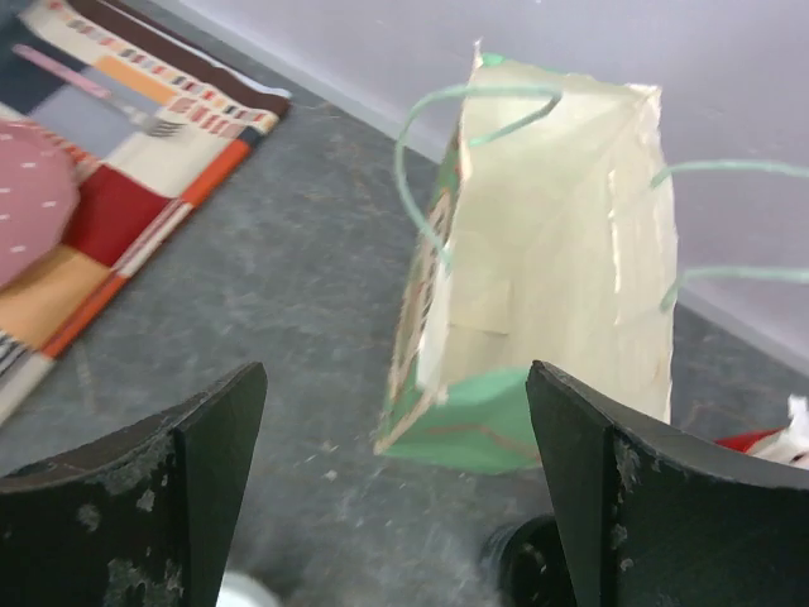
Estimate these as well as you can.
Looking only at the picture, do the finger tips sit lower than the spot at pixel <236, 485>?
No.
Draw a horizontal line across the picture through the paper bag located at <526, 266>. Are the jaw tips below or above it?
In the picture, the jaw tips are below the paper bag located at <526, 266>.
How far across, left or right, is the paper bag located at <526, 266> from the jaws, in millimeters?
That's 125 millimeters right.
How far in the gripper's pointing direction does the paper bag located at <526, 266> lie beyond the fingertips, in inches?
Estimated 10.2 inches.
